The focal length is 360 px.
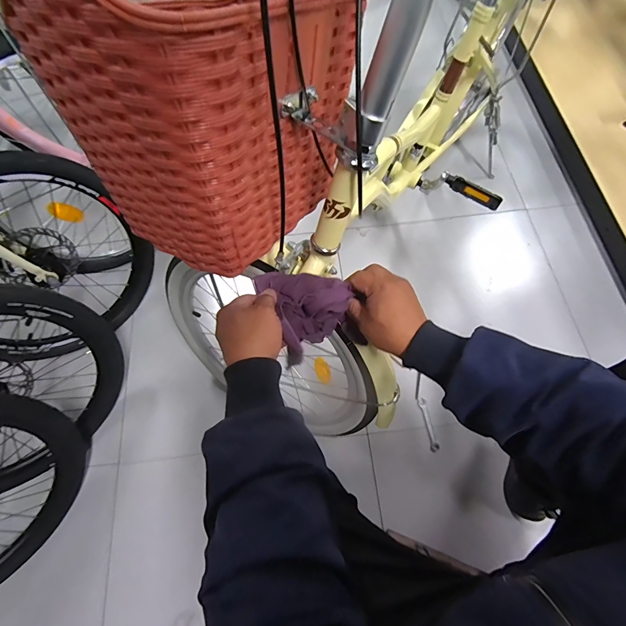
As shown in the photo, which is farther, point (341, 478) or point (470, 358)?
point (341, 478)

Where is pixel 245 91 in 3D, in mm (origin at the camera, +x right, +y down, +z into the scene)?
(-55, -179, 290)

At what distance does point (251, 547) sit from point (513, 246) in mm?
1063

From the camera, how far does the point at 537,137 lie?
119.3 cm

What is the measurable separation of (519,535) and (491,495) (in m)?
0.086

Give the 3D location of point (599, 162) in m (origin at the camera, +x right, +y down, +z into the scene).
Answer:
(0.827, -0.433, 1.032)

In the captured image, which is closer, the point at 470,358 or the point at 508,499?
the point at 470,358

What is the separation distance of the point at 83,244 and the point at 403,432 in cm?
90.6

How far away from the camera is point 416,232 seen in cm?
108.5

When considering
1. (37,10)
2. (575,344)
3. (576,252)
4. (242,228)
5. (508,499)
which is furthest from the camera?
(576,252)

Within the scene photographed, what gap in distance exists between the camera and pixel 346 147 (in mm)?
355

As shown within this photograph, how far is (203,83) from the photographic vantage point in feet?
0.822

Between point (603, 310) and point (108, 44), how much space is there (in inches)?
45.56

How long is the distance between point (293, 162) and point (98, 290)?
71.1 centimetres

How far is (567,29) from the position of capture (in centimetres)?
126.1

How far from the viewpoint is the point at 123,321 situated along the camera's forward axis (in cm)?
94.3

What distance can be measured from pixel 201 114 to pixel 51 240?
28.57 inches

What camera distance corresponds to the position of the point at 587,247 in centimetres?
102.1

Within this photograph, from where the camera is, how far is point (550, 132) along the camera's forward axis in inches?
45.98

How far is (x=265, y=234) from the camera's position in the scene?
424mm

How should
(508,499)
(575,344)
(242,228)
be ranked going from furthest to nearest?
(575,344)
(508,499)
(242,228)

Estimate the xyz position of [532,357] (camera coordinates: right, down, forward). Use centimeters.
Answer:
(22.5, 4.6, 36.8)

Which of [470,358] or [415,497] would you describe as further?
[415,497]
